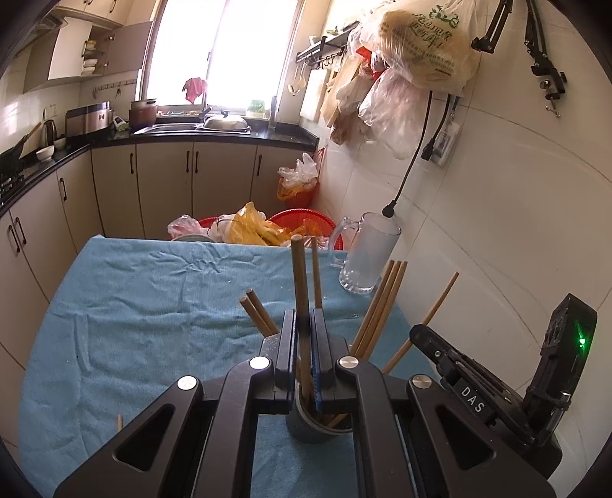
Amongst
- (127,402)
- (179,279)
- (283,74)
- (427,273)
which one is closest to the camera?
(127,402)

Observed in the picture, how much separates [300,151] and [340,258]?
954mm

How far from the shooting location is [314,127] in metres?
1.314

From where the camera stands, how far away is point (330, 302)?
43.1 cm

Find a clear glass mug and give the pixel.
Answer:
[367,253]

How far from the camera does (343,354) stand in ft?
0.285

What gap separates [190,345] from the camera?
0.970 ft

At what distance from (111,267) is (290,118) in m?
1.631

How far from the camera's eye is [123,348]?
249 millimetres

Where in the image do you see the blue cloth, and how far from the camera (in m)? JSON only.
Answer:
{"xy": [153, 307], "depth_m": 0.324}

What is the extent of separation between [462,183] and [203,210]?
1.359m

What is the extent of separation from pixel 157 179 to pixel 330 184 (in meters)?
1.003

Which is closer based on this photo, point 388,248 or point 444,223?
point 388,248

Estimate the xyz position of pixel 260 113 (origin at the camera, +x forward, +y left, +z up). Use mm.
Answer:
(1544, 336, 1083)

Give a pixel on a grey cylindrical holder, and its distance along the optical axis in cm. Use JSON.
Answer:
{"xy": [320, 428], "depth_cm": 17.4}

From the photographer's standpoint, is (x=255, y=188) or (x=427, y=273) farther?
(x=255, y=188)

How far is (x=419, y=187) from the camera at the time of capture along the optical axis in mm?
549

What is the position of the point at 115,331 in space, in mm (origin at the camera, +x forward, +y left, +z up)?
(262, 291, -117)

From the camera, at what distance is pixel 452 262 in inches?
17.83

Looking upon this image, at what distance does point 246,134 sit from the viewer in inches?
47.73
